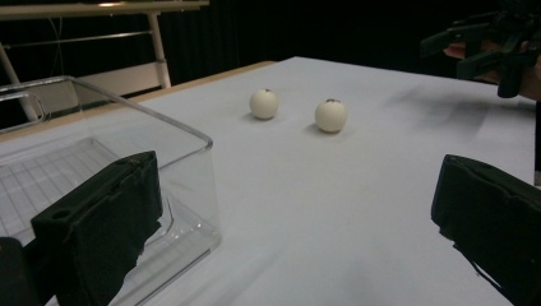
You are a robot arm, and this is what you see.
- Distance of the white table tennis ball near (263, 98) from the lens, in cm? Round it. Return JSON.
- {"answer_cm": 37}
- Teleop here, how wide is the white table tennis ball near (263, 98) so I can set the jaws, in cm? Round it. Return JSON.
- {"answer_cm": 4}
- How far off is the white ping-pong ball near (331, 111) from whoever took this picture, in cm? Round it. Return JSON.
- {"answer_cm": 33}
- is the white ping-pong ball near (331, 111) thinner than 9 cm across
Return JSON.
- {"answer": true}
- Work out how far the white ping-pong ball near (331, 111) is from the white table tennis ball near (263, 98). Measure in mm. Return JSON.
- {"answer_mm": 93}
